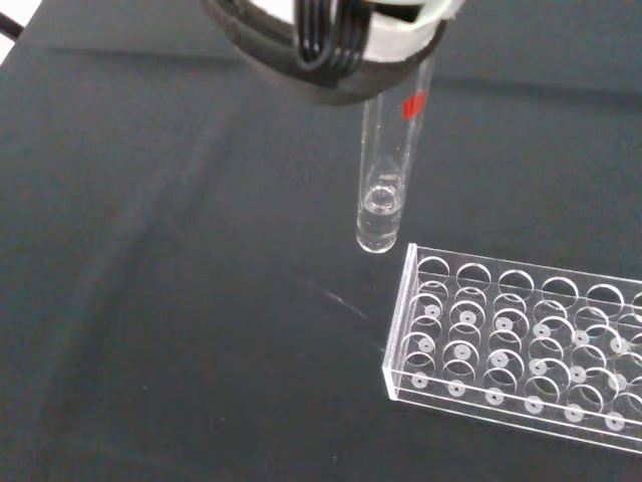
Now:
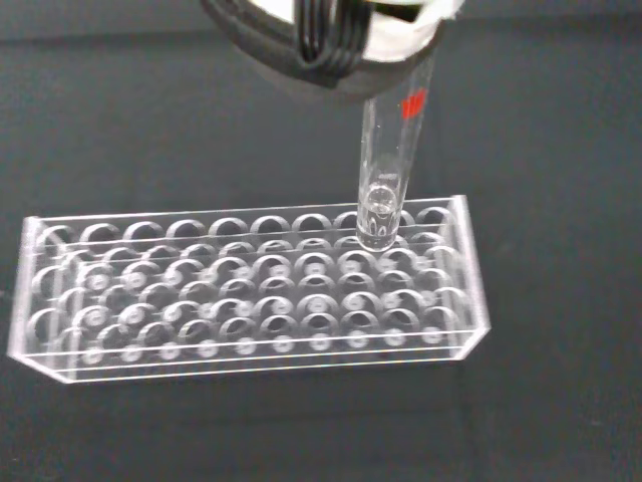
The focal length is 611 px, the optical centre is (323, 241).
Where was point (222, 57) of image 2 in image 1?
[573, 114]
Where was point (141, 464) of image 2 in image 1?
out of view
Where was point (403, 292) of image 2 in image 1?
out of view
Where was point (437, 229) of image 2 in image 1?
out of view
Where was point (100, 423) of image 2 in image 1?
[420, 447]
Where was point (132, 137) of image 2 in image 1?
[475, 178]
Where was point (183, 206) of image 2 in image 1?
[518, 255]
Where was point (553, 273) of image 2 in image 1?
out of view
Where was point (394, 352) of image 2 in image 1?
out of view
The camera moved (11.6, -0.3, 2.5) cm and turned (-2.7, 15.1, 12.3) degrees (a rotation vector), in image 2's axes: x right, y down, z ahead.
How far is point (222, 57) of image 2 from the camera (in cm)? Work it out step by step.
Match in image 1: (573, 114)
Lens distortion: small
With the camera's turn undone = (573, 114) rotated by (2.7, -15.1, -12.3) degrees = (369, 61)
Parallax in x = 369 - 222 = 147 px
Pixels from centre = 369 - 323 = 46 px
Depth = (focal length × move right - pixels from centre × move ahead) / parallax = (611 × 11.6 - 46 × 2.5) / 147 = (7087.6 - 115) / 147 = 6972.6 / 147 = 47.4 cm
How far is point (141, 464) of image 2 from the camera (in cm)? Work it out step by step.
Match in image 1: out of view, so can't triangulate
Estimated depth ≈ 36.4 cm
